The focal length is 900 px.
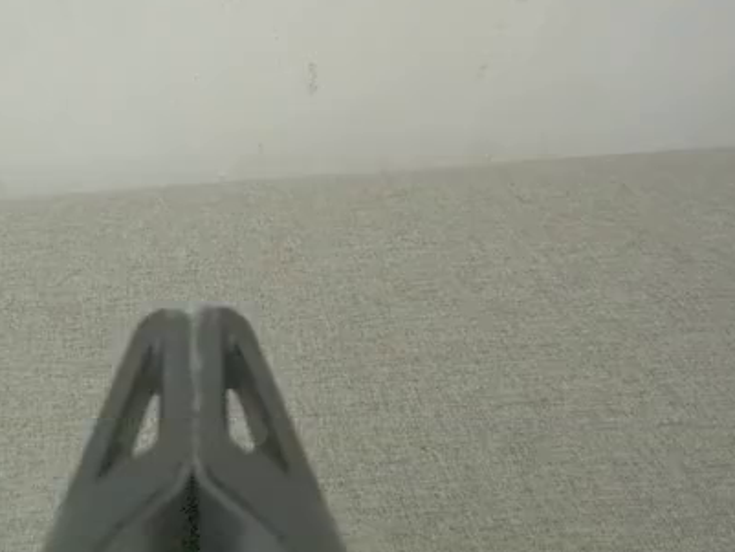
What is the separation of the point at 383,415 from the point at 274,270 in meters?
0.091

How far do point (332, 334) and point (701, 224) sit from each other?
175 mm

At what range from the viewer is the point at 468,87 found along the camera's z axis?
1.912 feet

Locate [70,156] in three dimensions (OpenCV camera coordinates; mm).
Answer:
(-189, -75, 555)

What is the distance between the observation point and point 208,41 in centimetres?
52.6

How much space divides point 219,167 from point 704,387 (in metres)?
0.350

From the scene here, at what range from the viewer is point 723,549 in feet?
0.870

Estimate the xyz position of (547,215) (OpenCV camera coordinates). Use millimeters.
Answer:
(76, -27, 410)

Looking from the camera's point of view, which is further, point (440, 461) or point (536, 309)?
point (536, 309)

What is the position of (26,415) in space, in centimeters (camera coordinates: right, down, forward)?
(-11.1, 4.6, 28.7)

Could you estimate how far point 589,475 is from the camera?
282mm

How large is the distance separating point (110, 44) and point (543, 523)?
377mm

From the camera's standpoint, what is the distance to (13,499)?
0.258 metres

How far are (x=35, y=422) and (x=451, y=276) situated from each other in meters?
0.167

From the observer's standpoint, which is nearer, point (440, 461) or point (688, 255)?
point (440, 461)

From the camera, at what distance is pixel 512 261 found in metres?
0.376

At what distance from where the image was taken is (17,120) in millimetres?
532

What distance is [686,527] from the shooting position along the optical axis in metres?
0.270

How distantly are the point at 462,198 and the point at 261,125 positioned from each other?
0.636 ft

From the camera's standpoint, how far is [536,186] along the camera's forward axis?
0.433 m
